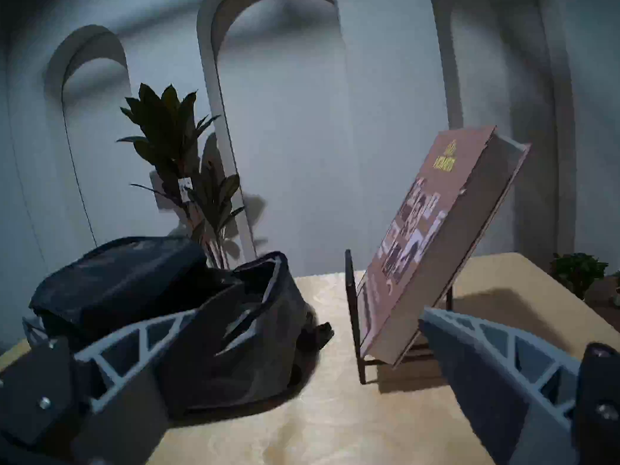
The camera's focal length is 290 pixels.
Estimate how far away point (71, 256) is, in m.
1.874
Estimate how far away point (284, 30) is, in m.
1.604
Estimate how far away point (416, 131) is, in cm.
152.4
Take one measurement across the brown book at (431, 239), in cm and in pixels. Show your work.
Physical size ≈ 26.2 cm
Edges: (371, 354), (492, 126)
Size in the image = √((492 − 371)² + (354 − 126)²) = 258 px
